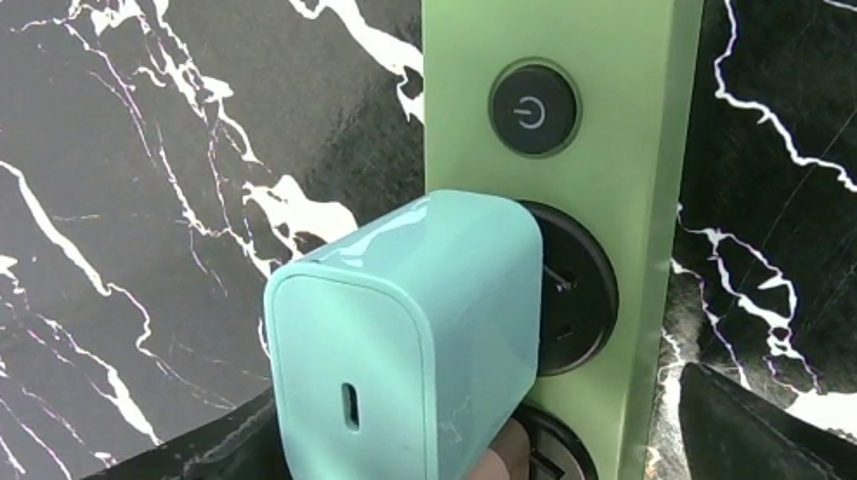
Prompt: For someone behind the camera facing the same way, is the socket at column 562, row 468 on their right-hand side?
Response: yes

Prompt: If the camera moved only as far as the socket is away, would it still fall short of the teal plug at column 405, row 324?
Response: no

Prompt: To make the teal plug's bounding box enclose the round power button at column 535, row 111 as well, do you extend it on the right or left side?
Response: right

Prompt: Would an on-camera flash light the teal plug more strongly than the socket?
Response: yes

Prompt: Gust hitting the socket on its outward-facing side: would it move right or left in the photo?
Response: left

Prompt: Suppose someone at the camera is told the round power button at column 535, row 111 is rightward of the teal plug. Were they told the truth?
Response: yes

